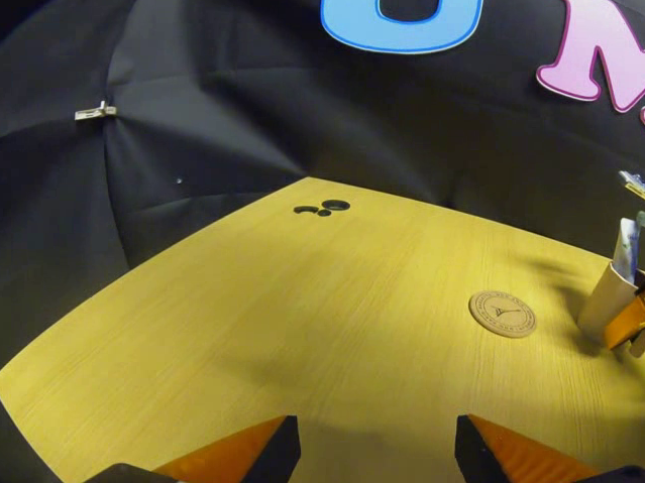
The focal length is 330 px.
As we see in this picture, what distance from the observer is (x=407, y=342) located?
296mm

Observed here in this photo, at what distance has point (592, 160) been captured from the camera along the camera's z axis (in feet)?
1.400

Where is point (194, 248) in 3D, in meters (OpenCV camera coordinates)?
(-0.186, 0.007, 0.443)

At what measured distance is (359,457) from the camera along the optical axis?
7.10 inches

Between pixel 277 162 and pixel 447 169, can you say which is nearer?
pixel 447 169

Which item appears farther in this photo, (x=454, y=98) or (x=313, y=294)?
(x=454, y=98)

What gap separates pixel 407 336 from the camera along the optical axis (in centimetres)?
30.4

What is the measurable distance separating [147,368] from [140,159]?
558 mm

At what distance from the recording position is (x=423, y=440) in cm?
19.1

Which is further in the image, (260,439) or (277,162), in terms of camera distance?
(277,162)

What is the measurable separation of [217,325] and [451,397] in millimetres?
237

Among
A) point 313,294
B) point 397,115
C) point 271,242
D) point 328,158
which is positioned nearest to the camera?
point 313,294

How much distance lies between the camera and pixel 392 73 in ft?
1.686

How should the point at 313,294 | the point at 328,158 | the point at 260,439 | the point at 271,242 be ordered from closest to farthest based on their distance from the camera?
the point at 260,439 → the point at 313,294 → the point at 271,242 → the point at 328,158

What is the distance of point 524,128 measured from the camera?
46.7 centimetres

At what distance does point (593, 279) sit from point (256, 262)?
1.838 feet

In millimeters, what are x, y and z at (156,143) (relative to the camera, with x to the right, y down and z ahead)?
(-370, -251, 619)

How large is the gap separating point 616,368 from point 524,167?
0.436 meters

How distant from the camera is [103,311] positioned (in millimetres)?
308

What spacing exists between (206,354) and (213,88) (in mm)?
611

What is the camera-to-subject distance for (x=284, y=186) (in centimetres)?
73.2

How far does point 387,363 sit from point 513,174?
1.598ft

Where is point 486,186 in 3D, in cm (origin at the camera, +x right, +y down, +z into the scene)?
(31.5, -13.4, 57.2)
